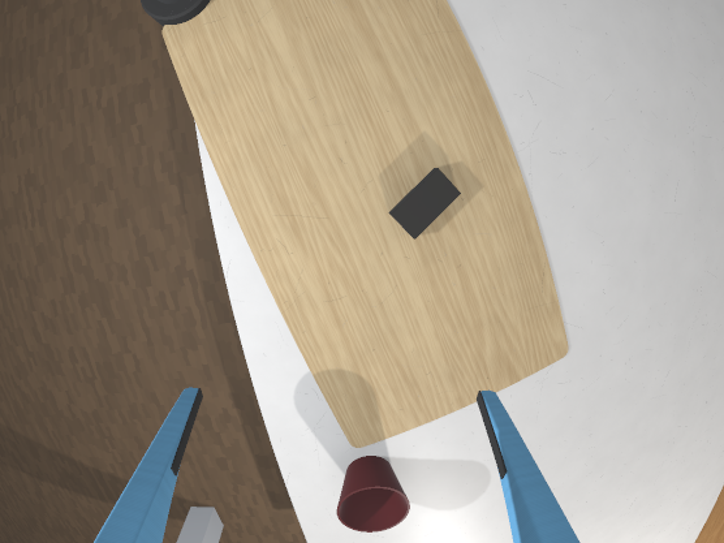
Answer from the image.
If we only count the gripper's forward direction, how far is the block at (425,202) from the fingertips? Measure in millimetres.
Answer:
Looking down the gripper's axis, the fingertips are behind the block at (425,202) by 290 mm.
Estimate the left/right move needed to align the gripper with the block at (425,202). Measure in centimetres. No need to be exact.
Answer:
The left/right gap between the gripper fingers and the block at (425,202) measures 9 cm to the right.
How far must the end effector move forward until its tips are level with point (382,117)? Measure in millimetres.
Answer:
The approach-axis offset between the TCP and point (382,117) is 335 mm.
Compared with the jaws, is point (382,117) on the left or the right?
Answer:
With the gripper as reference, point (382,117) sits to the right.
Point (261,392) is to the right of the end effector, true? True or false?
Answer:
false
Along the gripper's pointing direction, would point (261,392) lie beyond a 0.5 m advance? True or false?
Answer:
false
